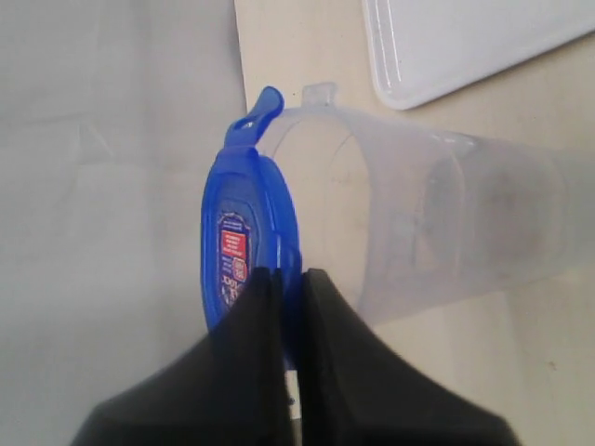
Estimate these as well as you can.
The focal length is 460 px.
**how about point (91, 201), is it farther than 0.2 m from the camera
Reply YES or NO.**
YES.

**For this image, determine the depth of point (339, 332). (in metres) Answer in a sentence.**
The picture puts point (339, 332) at a depth of 0.087 m.

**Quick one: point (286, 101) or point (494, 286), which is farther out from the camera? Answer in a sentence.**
For point (494, 286) versus point (286, 101), the deeper object is point (286, 101).

